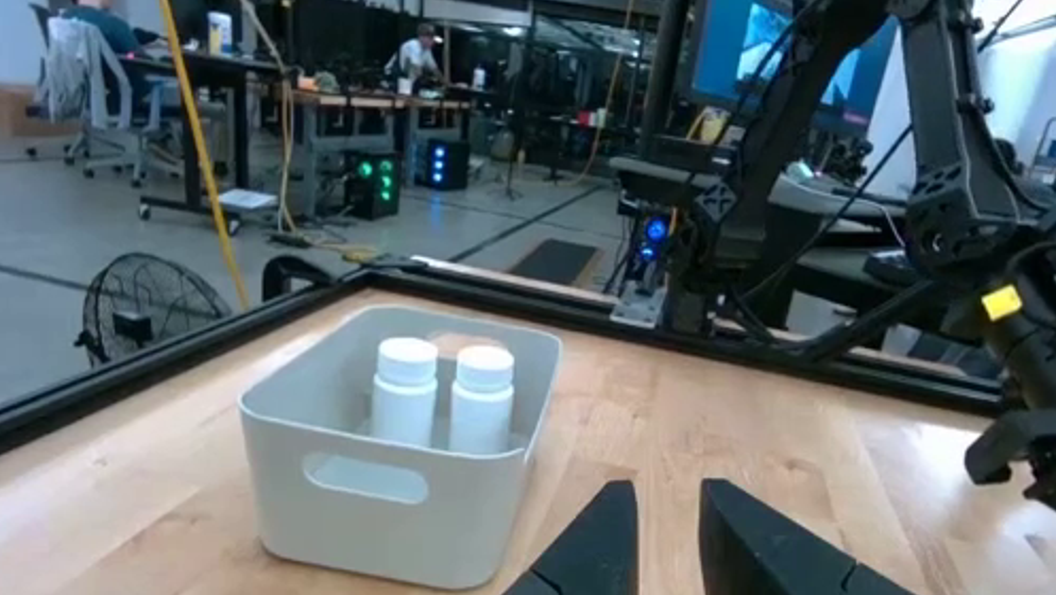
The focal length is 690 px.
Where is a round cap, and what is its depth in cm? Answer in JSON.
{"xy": [406, 353], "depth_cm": 42.9}
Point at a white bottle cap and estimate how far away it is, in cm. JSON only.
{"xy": [481, 362], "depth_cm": 43.6}
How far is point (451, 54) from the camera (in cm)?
421.4
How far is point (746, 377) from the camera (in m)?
0.712
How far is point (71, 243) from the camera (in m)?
2.912
